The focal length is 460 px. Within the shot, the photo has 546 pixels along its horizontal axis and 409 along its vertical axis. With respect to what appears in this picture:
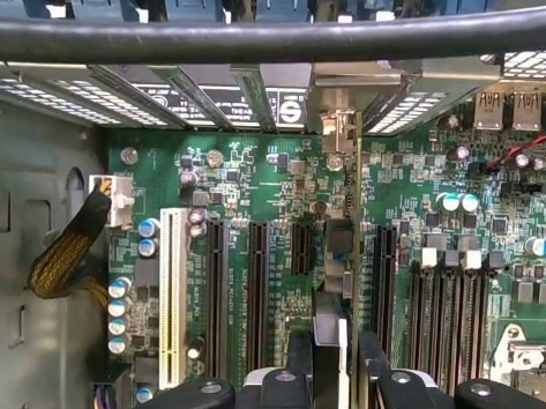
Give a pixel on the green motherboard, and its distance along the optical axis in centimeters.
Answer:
(449, 176), 21.9 centimeters

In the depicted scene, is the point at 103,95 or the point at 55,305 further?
the point at 55,305

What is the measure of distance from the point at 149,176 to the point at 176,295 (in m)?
0.060

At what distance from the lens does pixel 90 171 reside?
226 mm

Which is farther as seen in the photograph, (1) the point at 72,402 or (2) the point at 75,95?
(1) the point at 72,402

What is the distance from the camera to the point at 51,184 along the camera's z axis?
0.630ft

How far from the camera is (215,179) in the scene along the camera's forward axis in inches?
8.87

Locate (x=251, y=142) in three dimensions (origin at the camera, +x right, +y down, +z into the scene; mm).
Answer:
(-10, -30, 225)

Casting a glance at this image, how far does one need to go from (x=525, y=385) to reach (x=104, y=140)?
0.799 ft

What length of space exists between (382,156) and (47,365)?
176mm

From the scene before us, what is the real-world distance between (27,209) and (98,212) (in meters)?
0.028

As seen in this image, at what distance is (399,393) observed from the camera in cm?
10.0

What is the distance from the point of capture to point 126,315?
22.4 cm

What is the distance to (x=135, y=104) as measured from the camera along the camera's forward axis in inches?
6.49

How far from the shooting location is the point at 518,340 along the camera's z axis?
217 millimetres

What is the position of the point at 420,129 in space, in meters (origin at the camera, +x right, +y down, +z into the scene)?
(0.072, -0.036, 0.220)

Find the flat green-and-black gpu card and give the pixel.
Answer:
[330, 291]

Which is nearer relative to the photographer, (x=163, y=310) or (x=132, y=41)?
(x=132, y=41)

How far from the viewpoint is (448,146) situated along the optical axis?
0.219 metres
